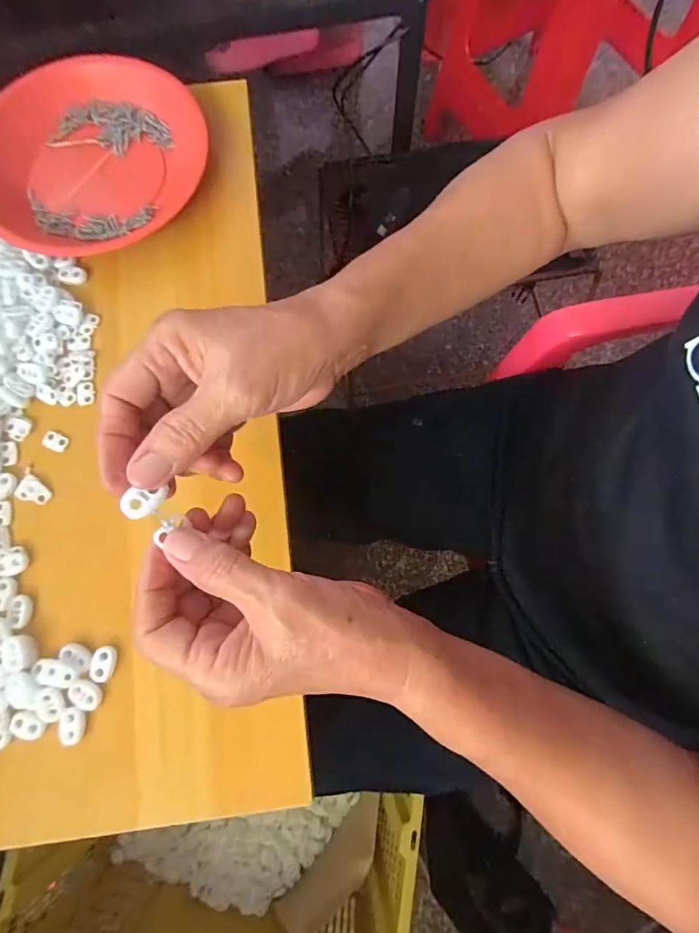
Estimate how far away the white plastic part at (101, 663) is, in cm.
30.1
